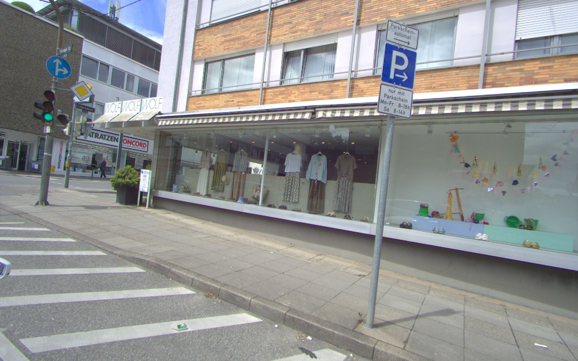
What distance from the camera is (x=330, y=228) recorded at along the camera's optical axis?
649 cm

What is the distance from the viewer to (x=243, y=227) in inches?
311

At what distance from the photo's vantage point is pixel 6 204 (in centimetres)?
821

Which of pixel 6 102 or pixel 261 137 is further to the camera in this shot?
pixel 6 102

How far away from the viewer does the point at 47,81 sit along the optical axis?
2183cm

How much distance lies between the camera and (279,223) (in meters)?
7.28

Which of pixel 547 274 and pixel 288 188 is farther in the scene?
pixel 288 188

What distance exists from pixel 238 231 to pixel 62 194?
25.8ft

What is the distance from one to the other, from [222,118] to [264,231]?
2989 mm

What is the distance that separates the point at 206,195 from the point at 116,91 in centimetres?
2316

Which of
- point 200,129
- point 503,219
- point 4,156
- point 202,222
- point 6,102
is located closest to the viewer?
point 503,219

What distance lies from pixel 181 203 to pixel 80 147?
22.2 metres

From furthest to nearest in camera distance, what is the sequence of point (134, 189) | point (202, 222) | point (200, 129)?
point (134, 189) → point (200, 129) → point (202, 222)

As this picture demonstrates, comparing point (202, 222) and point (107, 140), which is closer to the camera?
point (202, 222)

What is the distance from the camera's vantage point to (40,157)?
75.9 ft

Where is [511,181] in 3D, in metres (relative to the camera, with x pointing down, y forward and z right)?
(-0.13, 5.69, 4.23)

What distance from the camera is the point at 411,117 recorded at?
3.32 meters

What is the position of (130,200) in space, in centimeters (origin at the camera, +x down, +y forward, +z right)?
(40, 1004, -541)

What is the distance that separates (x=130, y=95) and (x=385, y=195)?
93.3ft

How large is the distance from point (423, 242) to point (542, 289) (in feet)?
5.81

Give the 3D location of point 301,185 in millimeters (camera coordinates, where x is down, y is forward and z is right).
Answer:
(-76, 7758, 298)

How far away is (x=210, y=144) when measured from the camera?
478 inches

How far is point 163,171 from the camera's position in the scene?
1042 centimetres
